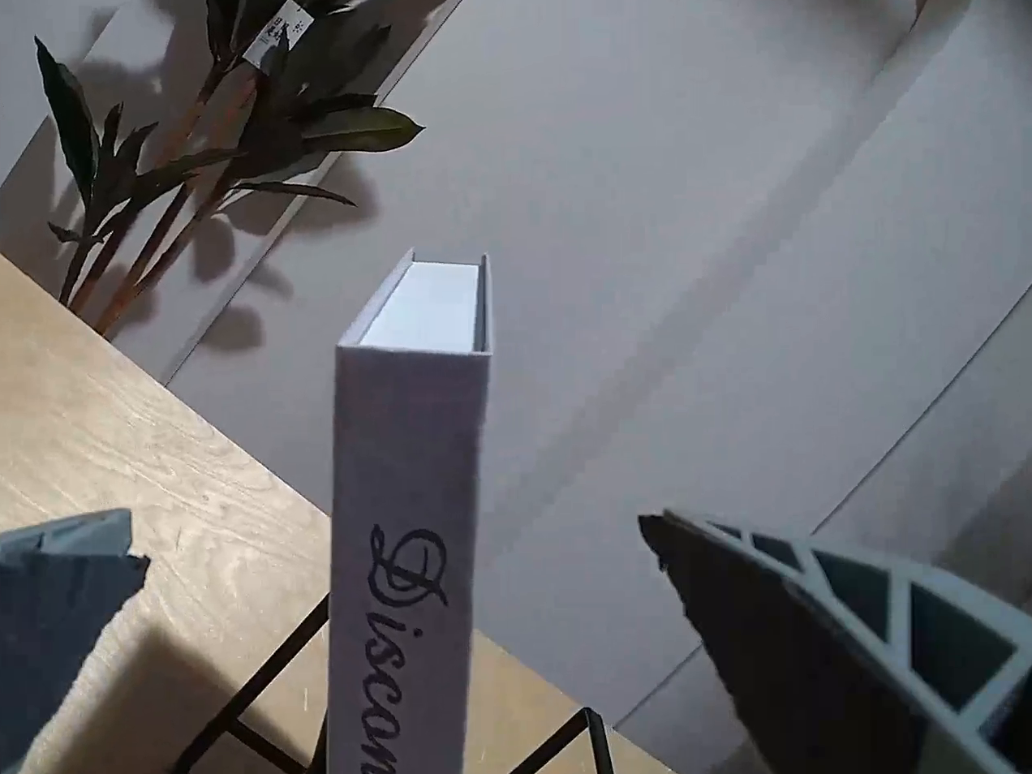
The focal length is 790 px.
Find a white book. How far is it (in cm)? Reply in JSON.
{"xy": [410, 357], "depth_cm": 14.6}
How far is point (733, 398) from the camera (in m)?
1.575
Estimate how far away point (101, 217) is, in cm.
135.3
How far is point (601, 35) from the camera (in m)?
1.627
